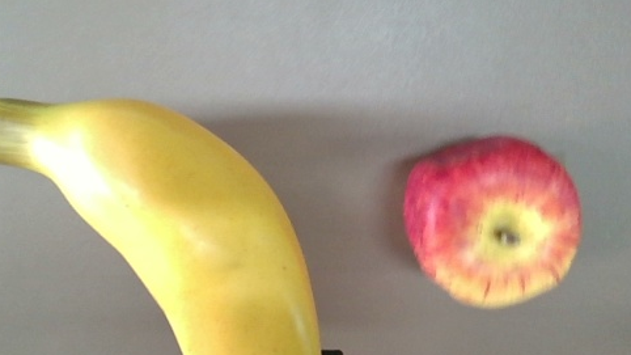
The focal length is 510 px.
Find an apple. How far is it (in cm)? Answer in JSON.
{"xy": [492, 210], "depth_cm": 19.0}
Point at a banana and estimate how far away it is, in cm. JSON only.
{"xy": [190, 215], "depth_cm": 11.9}
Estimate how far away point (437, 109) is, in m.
0.241
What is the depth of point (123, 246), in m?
0.126
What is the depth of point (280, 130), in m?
0.244
